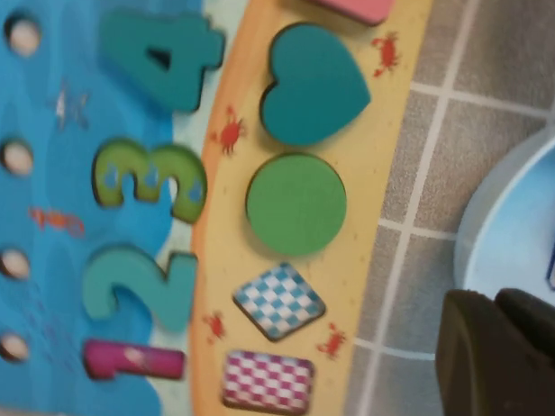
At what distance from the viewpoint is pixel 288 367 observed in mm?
206

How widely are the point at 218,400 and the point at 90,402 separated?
0.049 metres

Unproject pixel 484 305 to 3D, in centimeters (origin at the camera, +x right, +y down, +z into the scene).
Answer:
(3.9, 1.8, 10.3)

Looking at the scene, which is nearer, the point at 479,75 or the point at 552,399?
the point at 552,399

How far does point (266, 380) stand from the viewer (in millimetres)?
208

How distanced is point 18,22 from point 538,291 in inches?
7.77

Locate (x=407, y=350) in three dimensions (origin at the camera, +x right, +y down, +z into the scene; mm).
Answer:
(48, 53, 204)

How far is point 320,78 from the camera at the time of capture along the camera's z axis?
17.0 centimetres

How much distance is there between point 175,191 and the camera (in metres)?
0.188

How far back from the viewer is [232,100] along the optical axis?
178 mm

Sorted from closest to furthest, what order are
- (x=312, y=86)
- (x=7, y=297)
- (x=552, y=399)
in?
(x=552, y=399) → (x=312, y=86) → (x=7, y=297)

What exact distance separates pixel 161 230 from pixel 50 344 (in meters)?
0.063

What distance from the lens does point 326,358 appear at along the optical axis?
20.5cm

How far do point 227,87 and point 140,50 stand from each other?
0.094ft

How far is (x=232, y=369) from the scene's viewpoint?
206 mm

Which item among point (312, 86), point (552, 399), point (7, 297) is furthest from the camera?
point (7, 297)

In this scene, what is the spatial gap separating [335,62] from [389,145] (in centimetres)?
3.3

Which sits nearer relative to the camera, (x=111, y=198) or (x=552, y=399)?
(x=552, y=399)

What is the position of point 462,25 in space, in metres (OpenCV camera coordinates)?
(0.058, -0.057, 0.174)

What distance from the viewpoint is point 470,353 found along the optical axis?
89mm

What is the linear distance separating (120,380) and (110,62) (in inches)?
4.58

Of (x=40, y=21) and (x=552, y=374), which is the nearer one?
(x=552, y=374)

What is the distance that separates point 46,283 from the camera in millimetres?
197
